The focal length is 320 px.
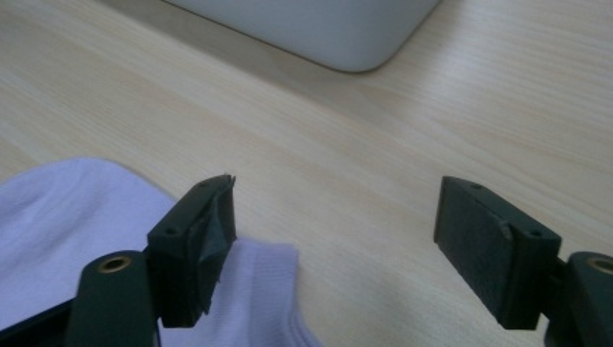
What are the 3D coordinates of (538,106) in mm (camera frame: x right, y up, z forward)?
(139, 40, 186)

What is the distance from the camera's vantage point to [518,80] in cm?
19.9

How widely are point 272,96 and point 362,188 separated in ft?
0.274

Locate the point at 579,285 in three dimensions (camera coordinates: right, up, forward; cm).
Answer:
(5.1, -2.1, 5.9)

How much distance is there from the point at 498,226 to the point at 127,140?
187 mm

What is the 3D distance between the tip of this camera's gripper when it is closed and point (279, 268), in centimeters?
4.9

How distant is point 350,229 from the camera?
0.492ft

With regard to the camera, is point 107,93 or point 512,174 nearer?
point 512,174

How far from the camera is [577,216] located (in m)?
0.150

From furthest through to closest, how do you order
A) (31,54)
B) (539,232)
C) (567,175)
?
(31,54), (567,175), (539,232)

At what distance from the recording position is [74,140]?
0.601 ft

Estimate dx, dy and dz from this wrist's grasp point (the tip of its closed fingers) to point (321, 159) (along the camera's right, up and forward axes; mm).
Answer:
(0, 14, 59)

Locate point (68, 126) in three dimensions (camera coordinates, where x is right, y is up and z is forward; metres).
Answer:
(-0.144, 0.028, 0.189)

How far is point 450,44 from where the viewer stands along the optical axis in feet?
0.719

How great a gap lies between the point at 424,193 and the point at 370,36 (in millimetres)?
90

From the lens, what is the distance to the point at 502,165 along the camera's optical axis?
0.546 feet

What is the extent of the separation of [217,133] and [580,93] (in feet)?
0.728

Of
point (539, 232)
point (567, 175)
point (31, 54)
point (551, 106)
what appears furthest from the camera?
point (31, 54)

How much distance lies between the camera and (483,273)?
0.077 meters

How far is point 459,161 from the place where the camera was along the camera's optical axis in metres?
0.168

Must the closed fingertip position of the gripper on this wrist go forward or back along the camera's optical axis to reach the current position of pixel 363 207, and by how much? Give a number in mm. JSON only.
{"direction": "forward", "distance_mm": 43}

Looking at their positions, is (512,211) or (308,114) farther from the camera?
(308,114)

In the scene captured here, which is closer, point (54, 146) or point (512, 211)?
point (512, 211)

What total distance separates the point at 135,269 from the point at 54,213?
0.135 m

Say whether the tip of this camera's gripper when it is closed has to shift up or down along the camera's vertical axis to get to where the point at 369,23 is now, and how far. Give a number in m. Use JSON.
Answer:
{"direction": "up", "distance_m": 0.086}

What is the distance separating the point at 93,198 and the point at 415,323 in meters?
0.166

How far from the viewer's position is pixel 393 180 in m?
0.163
